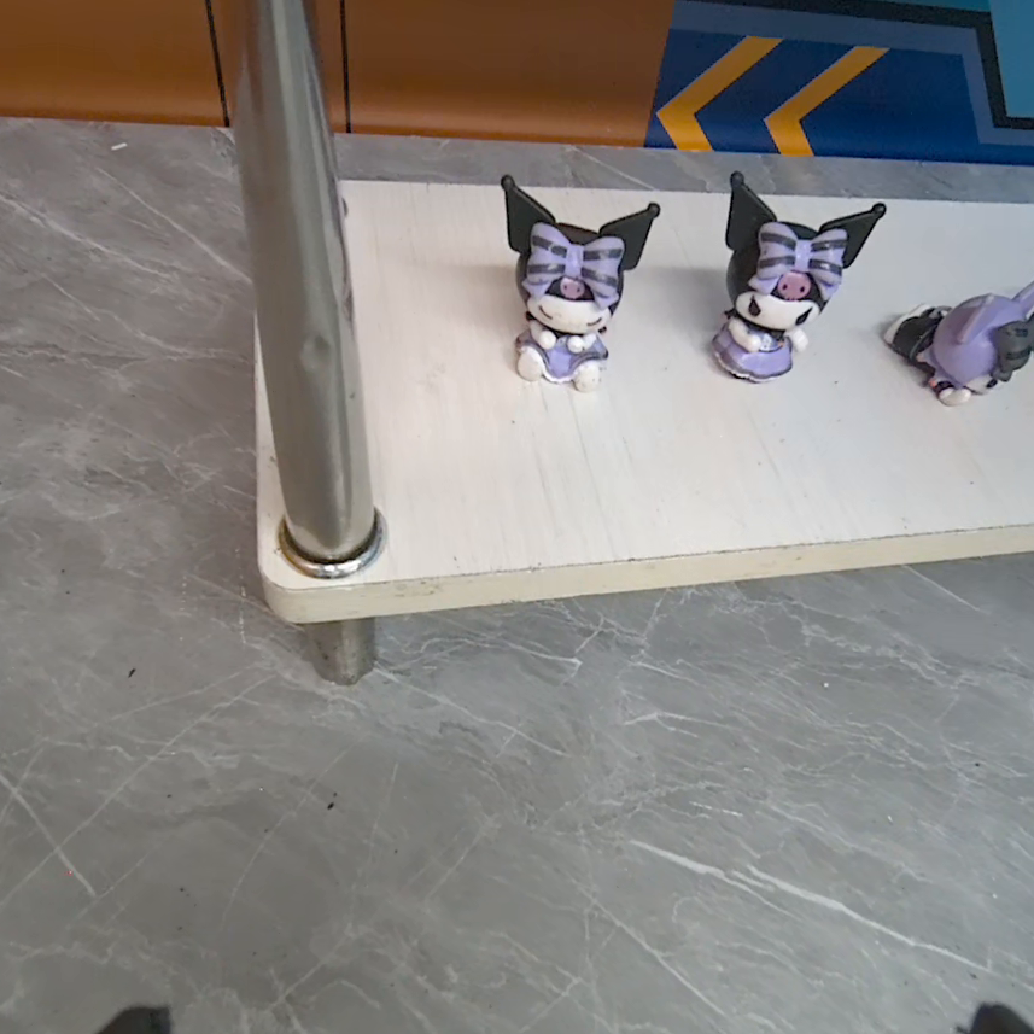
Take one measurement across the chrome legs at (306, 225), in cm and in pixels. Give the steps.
Physical size ≈ 1.8 cm
Opposite edges: (248, 232), (341, 222)
Apparent size = sqrt((341 - 248)^2 + (232 - 222)^2) = 94 px
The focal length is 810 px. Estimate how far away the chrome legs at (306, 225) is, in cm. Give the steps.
Depth = focal length * physical size / apparent size = 810 * 1.8 / 94 = 15.5 cm
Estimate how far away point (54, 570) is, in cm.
29.3
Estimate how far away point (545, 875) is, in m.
0.26
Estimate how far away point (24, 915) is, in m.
0.23
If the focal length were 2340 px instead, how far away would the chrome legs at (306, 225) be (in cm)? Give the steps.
Depth = focal length * physical size / apparent size = 2340 * 1.8 / 94 = 44.8 cm
